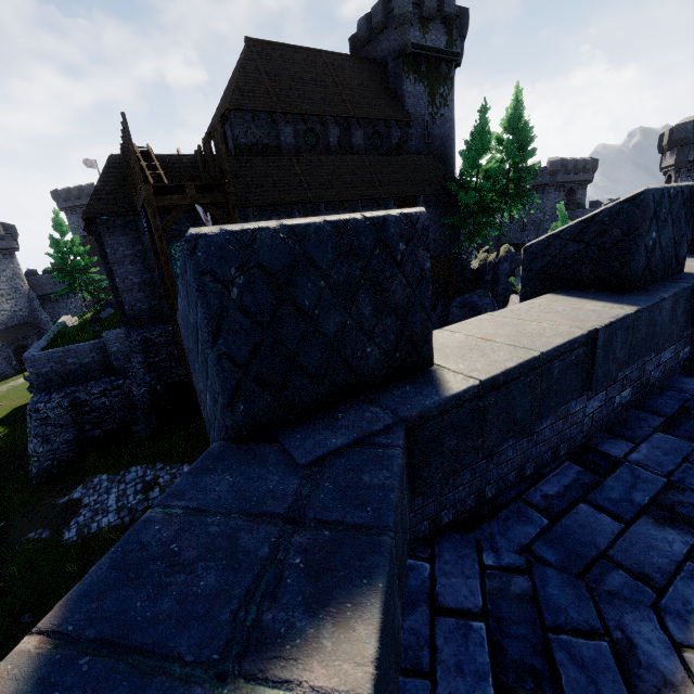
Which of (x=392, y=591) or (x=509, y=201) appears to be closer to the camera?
(x=392, y=591)

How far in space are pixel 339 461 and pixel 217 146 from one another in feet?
52.9

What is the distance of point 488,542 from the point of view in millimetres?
2195

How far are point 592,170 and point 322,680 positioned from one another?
67.7 metres

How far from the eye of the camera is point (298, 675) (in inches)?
30.9

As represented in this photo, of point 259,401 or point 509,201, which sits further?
point 509,201

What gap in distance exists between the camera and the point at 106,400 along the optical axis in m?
18.0

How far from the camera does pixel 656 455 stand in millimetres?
2766

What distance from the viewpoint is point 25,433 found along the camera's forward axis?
22031 millimetres

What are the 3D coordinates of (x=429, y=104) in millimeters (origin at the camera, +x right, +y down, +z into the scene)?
(7232, -21128, 30250)

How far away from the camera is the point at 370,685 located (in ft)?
2.48

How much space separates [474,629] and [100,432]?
69.7ft

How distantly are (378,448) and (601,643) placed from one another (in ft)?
4.62

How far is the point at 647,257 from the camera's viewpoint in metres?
3.50

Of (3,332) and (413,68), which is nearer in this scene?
(413,68)

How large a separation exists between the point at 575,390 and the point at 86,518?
54.2 ft

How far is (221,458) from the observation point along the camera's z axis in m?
1.61

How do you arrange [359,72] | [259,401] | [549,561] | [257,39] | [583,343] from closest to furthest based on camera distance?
[259,401] < [549,561] < [583,343] < [257,39] < [359,72]

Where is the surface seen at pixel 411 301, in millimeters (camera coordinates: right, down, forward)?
(386, -269, 2076)

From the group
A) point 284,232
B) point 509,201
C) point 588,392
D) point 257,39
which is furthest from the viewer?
point 509,201

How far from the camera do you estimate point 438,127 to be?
31.3 metres

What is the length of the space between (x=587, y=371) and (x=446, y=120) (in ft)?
119

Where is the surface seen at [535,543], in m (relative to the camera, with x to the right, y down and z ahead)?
(1.17, 1.22, 2.15)
